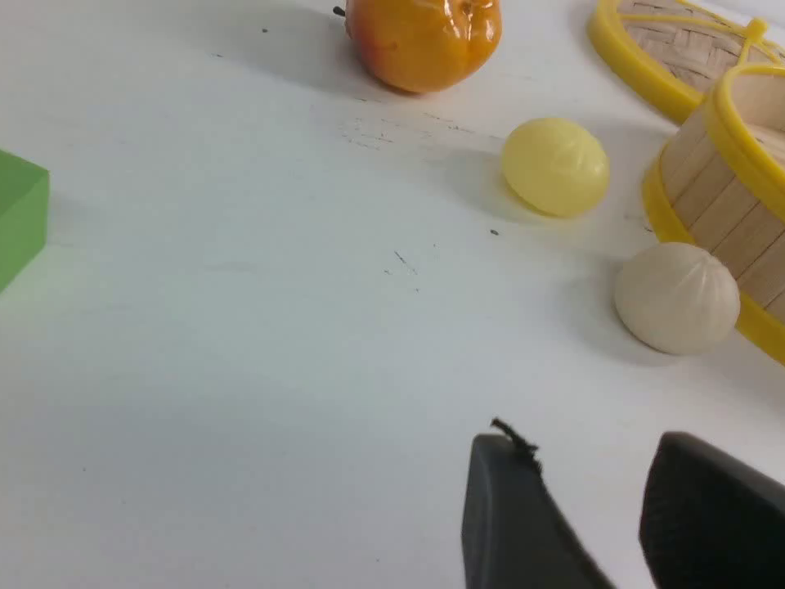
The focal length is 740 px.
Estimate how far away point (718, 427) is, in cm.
30.4
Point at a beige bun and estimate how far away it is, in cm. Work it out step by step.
Position in the image: (676, 298)
Endpoints: (647, 248), (706, 349)
Size in pixels = √((706 − 647)² + (349 − 248)²) = 117 px
Physical size ≈ 5.0 cm
Depth = focal length × physical size ÷ size in pixels = 740 × 5.0 ÷ 117 = 31.6 cm
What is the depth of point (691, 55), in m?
0.525
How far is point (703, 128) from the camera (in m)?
0.384
